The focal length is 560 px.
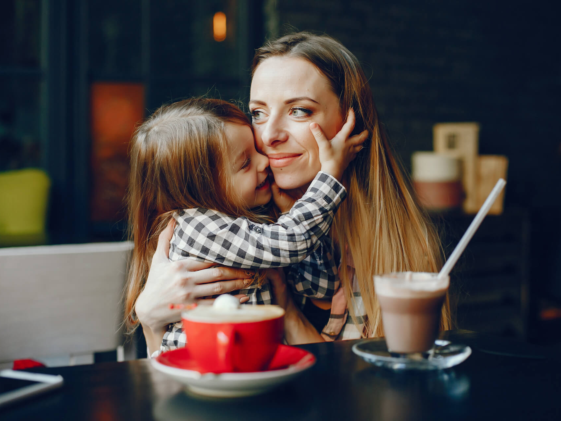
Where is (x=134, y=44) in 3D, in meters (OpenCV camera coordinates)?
(-0.98, -1.11, 3.73)

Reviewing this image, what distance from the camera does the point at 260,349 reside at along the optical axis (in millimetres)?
634

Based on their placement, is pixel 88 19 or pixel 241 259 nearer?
pixel 241 259

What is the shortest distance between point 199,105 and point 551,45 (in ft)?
13.9

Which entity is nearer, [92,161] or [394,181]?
[394,181]

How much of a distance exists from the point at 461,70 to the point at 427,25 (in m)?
0.45

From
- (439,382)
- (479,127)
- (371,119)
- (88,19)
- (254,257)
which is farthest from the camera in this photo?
(479,127)

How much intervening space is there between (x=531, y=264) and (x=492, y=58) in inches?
67.5

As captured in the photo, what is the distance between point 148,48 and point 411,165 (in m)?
1.96

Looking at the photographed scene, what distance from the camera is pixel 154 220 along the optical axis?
137 centimetres

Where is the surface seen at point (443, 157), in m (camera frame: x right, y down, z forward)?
(1.00, -0.33, 3.43)

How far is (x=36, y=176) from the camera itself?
3271 mm

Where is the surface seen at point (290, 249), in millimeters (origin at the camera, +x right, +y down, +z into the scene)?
(20, 78, 1118)

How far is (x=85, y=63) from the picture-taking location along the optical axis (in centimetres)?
338

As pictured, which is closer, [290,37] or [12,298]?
[12,298]

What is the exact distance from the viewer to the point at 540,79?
4593mm

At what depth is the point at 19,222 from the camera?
325cm

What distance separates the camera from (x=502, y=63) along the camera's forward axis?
443 cm

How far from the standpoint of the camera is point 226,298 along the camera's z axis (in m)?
0.68

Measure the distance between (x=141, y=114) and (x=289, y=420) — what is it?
3.25 m

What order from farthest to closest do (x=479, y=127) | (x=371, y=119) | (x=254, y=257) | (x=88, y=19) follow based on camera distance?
(x=479, y=127) > (x=88, y=19) > (x=371, y=119) > (x=254, y=257)

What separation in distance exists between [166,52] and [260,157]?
8.66ft

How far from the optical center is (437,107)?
4.16 m
